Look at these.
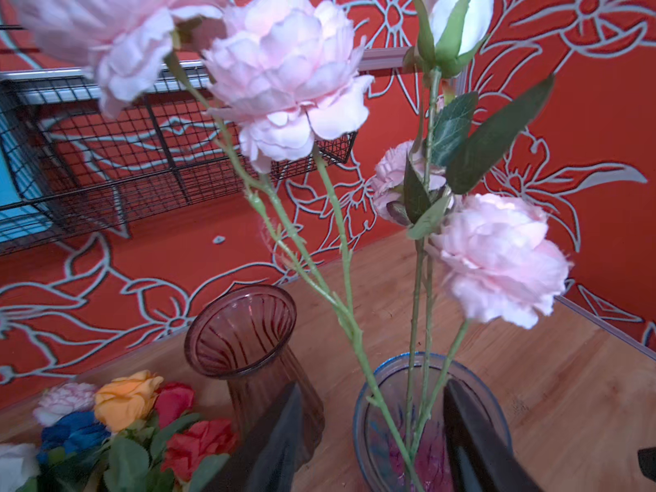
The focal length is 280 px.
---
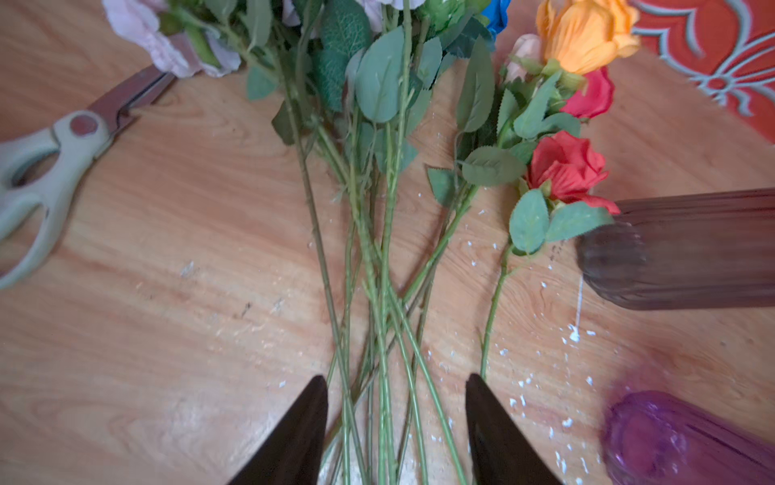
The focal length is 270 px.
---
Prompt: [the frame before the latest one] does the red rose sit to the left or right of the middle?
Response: left

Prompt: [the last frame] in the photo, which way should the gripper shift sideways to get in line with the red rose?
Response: right

